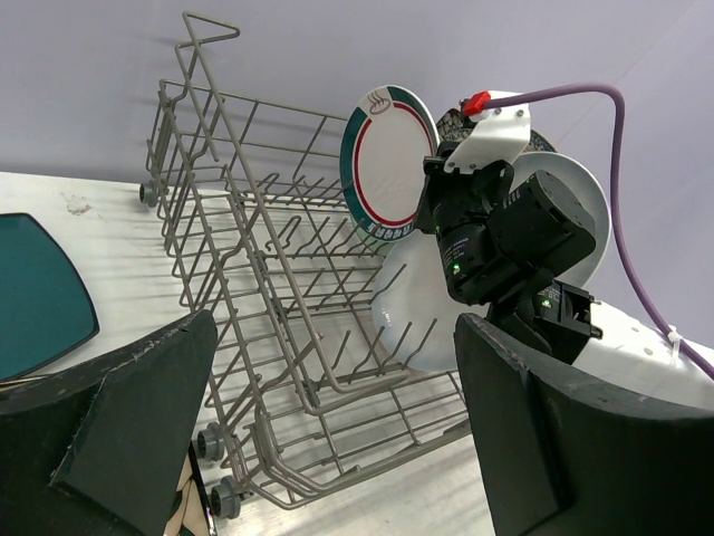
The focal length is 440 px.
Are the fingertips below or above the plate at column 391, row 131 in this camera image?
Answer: Below.
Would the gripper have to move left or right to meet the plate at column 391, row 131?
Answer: Right.
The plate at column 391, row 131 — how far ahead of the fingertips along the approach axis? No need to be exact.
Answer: 39 cm.
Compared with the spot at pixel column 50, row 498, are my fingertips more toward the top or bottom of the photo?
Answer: Top.
